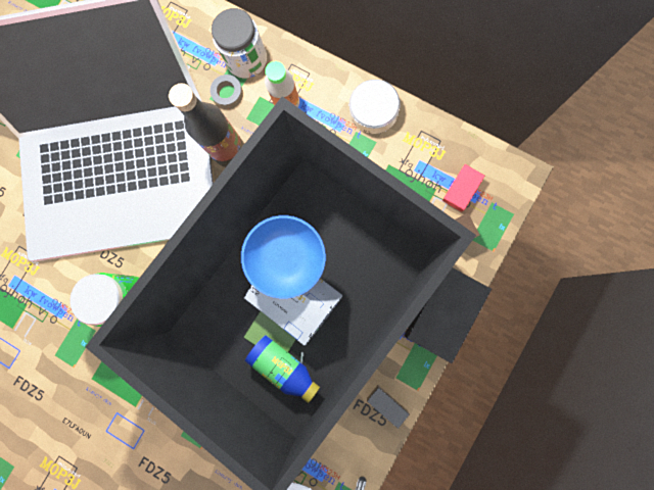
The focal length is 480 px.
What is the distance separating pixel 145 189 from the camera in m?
0.827

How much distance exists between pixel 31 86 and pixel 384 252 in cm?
63.3

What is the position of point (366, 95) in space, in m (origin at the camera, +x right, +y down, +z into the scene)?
(0.066, -0.250, 0.796)

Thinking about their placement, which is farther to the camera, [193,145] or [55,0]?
[55,0]

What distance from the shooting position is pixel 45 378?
0.813 m

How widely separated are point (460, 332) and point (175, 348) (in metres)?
0.447

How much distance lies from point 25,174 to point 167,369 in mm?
468

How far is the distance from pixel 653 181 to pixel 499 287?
584 millimetres

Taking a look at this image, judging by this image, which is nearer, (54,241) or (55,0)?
(54,241)

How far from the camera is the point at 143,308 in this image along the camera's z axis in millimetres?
638

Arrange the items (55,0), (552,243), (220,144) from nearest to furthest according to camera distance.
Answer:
(220,144) → (55,0) → (552,243)

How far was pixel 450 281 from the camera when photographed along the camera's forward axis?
28.71 inches

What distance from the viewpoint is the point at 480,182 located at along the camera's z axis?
78.0 cm

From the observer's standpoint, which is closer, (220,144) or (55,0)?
(220,144)

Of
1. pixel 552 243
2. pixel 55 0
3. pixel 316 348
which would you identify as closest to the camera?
pixel 316 348

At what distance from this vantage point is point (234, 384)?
787mm

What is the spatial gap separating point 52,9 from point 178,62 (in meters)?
0.178

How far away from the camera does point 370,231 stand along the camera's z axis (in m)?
0.802

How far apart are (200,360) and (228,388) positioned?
0.228ft

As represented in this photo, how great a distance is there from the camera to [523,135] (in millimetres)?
1299

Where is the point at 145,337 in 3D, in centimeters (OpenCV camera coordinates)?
(-27.3, 13.9, 71.7)

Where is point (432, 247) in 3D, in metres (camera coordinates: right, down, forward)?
(0.165, 0.004, 0.745)

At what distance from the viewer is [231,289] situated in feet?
2.644
